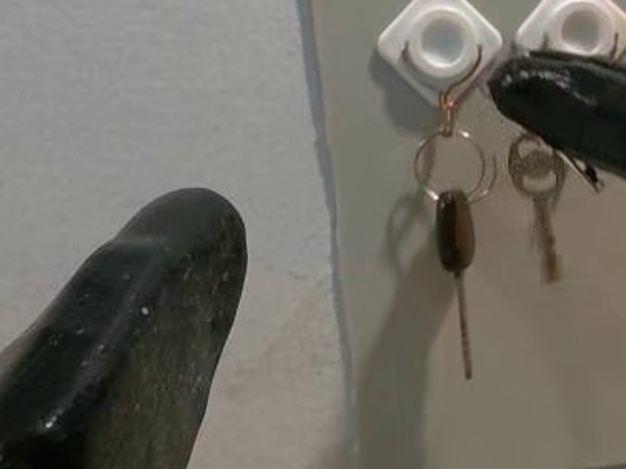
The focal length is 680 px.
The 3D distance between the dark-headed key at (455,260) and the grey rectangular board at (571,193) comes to 6.2 centimetres.
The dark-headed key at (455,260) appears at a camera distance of 25.5 centimetres.
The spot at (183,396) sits 8.4 centimetres from the camera.
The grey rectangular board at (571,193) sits 27.2 centimetres from the camera.
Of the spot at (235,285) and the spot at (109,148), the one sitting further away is the spot at (109,148).
